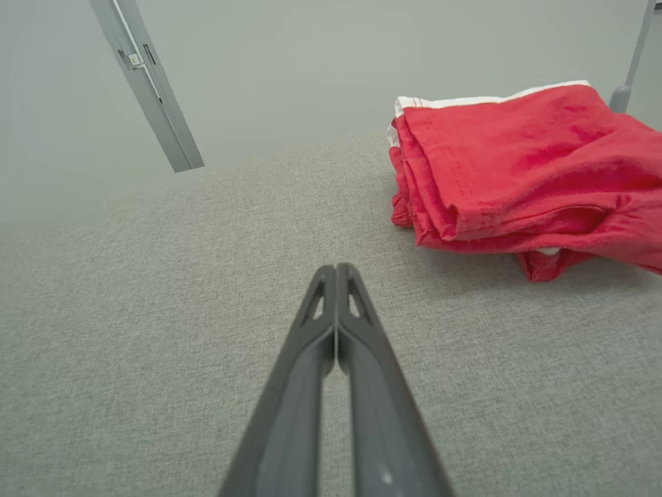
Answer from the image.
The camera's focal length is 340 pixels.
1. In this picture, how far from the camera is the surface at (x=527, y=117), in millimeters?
Looks like 234 millimeters.
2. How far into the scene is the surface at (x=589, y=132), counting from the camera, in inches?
The depth is 9.0 inches.
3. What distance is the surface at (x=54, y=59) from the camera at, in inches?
Around 23.9 inches.
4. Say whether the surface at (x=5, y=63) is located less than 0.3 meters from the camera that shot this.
No
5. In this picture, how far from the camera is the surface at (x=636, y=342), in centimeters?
About 17.5 centimeters.
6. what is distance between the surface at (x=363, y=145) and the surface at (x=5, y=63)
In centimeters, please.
72.2 centimeters
